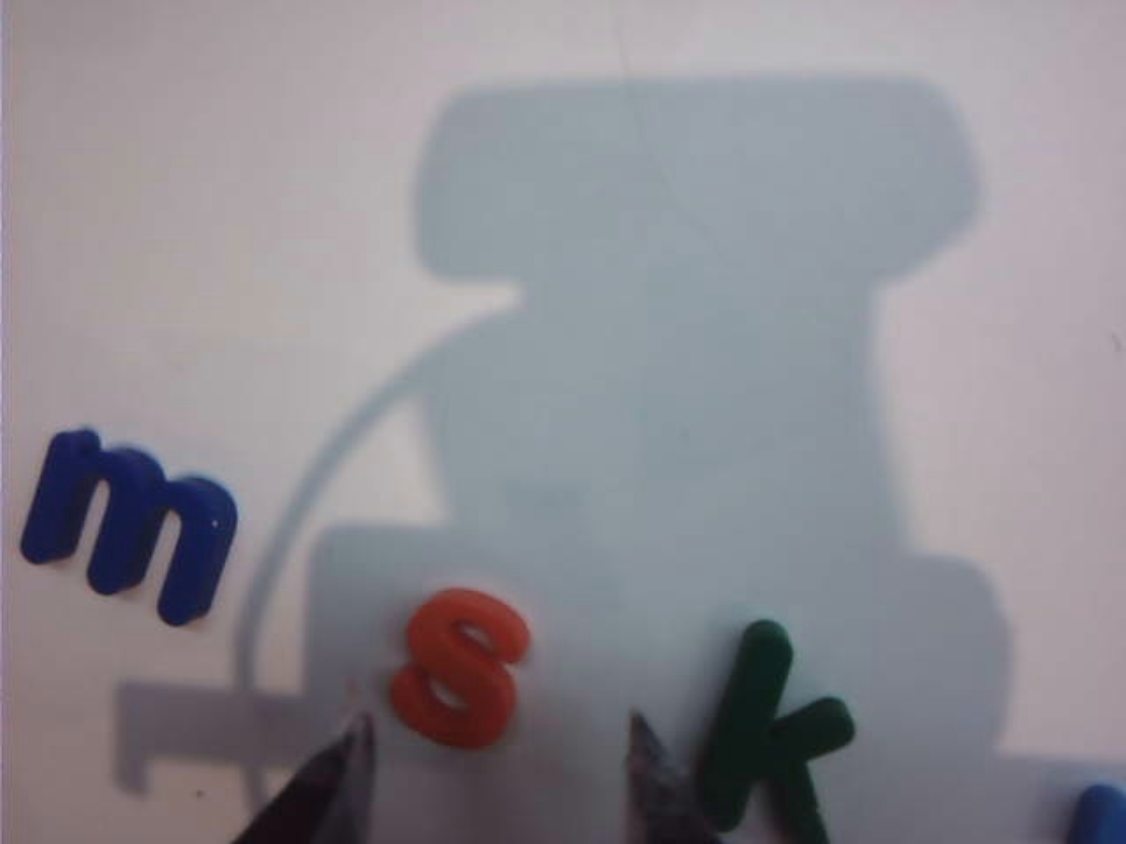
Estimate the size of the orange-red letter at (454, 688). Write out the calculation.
True span: about 2.4 cm
Opposite edges: (439, 740), (483, 594)
Span in the image = sqrt((483 - 439)^2 + (740 - 594)^2) = 152 px
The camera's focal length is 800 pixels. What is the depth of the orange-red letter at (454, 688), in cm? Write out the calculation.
Depth = focal length * true span / span in the image = 800 * 2.4 / 152 = 12.6 cm
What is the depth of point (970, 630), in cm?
11.8
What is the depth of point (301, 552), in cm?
13.0
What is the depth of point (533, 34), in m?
0.121
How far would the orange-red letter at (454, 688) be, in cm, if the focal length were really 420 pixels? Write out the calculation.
Depth = focal length * true span / span in the image = 420 * 2.4 / 152 = 6.6 cm
